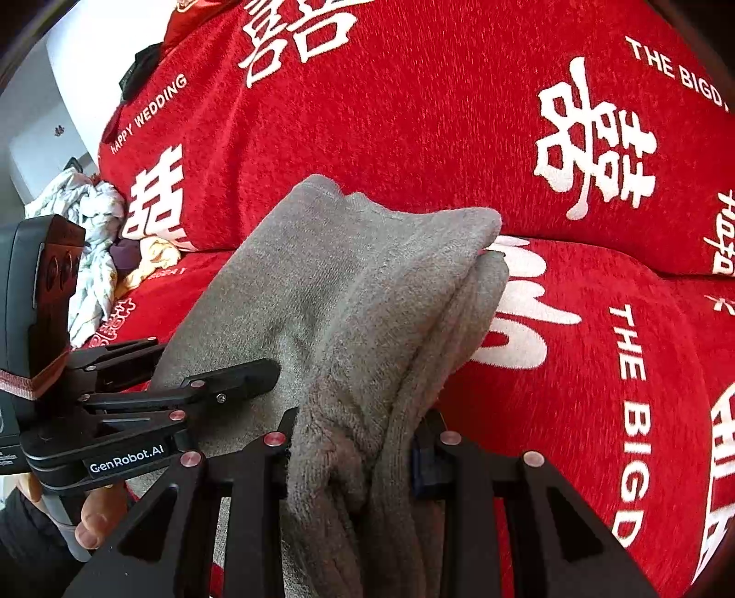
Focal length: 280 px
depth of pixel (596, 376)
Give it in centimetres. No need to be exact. 18 centimetres
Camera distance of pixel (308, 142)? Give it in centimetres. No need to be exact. 34 centimetres
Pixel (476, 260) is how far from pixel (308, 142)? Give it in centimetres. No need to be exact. 34 centimetres
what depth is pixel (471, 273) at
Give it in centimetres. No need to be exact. 11 centimetres
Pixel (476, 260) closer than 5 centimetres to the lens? No
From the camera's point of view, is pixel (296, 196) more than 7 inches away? Yes
